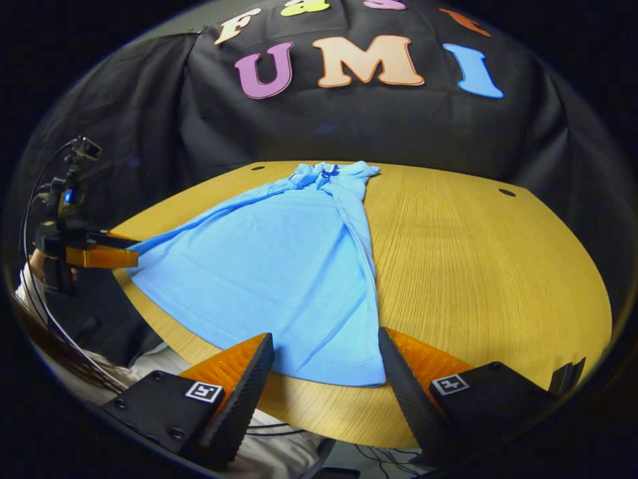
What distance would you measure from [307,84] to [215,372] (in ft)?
2.94

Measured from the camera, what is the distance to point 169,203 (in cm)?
50.6

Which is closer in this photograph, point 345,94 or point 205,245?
point 205,245

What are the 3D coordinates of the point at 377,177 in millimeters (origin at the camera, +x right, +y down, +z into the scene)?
(155, -187, 532)

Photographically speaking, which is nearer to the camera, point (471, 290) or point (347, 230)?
point (471, 290)

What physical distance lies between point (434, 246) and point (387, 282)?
0.10 m

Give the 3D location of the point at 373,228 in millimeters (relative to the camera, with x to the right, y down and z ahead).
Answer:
(79, -18, 299)

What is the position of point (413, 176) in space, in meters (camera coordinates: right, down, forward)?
(0.267, -0.205, 0.539)

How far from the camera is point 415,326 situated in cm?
15.1

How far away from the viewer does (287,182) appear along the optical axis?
48.3 cm

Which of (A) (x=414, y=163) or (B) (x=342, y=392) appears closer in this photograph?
(B) (x=342, y=392)

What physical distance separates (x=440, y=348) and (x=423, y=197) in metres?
0.35

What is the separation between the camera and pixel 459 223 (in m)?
0.29

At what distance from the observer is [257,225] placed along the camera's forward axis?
0.34 meters

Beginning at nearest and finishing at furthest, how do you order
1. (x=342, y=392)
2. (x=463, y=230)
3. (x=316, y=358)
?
(x=342, y=392)
(x=316, y=358)
(x=463, y=230)

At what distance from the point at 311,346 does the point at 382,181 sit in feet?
1.52

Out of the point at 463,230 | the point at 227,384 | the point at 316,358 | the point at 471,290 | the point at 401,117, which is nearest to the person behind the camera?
the point at 227,384

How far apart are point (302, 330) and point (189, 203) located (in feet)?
1.64

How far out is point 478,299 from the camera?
161 mm

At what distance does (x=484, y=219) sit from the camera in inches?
11.72

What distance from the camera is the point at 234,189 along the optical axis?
53.3 centimetres

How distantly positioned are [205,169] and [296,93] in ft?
2.25

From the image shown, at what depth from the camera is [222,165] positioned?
0.96 meters
